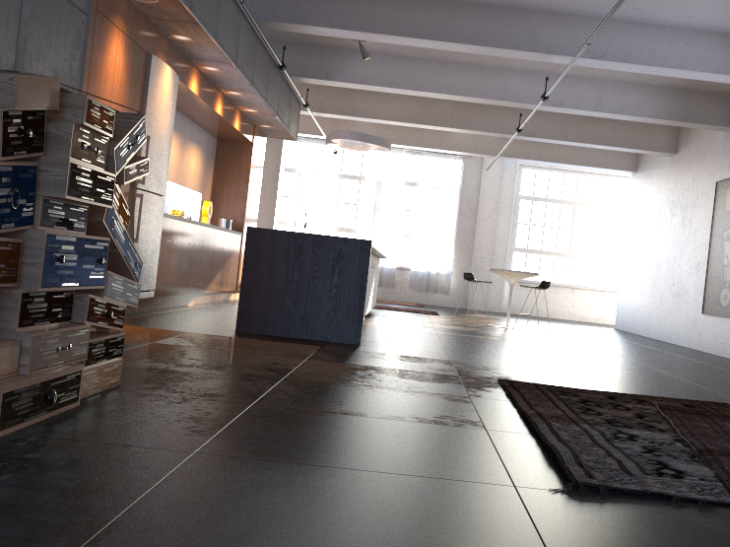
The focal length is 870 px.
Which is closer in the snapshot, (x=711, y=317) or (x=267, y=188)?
(x=711, y=317)

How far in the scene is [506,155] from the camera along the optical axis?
61.8 feet

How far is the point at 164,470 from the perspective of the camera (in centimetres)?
275

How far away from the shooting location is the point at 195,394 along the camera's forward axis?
4.26 metres

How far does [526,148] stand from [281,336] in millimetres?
12076

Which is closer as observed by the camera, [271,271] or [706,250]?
[271,271]

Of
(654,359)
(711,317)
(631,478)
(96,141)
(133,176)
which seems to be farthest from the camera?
(711,317)

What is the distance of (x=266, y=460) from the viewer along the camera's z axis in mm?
3011

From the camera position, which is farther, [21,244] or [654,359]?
[654,359]

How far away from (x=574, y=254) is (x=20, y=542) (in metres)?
20.7

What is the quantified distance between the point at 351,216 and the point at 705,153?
977 cm

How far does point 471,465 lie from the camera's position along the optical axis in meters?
3.24

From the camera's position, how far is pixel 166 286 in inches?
381

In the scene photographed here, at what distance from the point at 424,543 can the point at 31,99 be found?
6.79ft

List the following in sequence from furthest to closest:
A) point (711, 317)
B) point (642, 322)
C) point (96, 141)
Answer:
point (642, 322) → point (711, 317) → point (96, 141)

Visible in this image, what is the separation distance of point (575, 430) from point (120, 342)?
2249mm

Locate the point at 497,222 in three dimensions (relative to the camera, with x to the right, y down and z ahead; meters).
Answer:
(3.29, -1.28, 21.56)

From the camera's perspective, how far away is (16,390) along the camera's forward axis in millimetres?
3074

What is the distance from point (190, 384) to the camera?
4.56 meters

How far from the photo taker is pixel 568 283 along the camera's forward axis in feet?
71.4

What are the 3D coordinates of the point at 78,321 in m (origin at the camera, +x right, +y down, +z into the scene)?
(-1.22, 0.21, 3.83)

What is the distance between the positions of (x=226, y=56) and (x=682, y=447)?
6654mm

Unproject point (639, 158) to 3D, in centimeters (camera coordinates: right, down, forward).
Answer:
(595, -250, 1853)
